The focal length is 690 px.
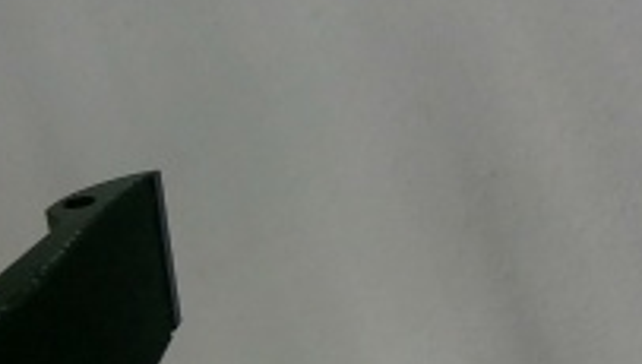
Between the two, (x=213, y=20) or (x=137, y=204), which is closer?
(x=137, y=204)

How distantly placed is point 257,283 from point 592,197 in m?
0.115

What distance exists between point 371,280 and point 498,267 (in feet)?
0.137

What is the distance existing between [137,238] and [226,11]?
0.524 ft

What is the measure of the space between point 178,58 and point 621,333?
174 millimetres

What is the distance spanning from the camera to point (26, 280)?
0.245 feet

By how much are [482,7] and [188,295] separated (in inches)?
5.44

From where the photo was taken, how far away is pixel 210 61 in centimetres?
24.1

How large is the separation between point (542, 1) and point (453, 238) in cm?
8.5

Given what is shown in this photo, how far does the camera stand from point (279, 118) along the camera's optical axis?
0.236 m

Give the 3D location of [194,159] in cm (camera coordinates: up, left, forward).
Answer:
(0.8, 4.2, 24.2)

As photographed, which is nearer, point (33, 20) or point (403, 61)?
point (403, 61)

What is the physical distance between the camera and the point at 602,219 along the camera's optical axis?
21.5 cm

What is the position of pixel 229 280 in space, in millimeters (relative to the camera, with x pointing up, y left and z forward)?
(-33, 29, 239)

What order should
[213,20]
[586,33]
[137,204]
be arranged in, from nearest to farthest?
1. [137,204]
2. [586,33]
3. [213,20]

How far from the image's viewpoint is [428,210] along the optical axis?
0.742ft

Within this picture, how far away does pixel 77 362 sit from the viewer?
8.0 cm

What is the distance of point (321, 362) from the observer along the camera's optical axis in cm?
23.2

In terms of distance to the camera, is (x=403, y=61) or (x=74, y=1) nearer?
(x=403, y=61)

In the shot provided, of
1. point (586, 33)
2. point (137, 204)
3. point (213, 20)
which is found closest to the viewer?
point (137, 204)

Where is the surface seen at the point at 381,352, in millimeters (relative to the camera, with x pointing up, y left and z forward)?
(-56, -21, 228)

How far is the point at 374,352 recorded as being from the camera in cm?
22.9

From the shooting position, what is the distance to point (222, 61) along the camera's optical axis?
240 mm
